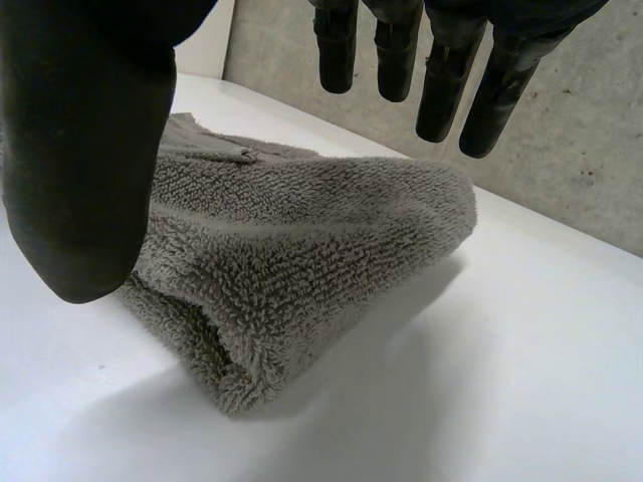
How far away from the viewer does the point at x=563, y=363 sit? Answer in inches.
From the lens, the point at x=563, y=363 is about 9.9 in away.
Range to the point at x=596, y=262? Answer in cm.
The point at x=596, y=262 has a depth from the camera of 44.7 cm.
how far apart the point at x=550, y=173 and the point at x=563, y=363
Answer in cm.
The segment joining the point at x=550, y=173 and the point at x=563, y=363 has a length of 40.5 cm.
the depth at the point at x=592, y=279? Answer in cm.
From the lens, the point at x=592, y=279 is about 39.3 cm away.
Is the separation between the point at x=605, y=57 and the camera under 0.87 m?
Yes.
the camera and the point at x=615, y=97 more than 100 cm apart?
No.
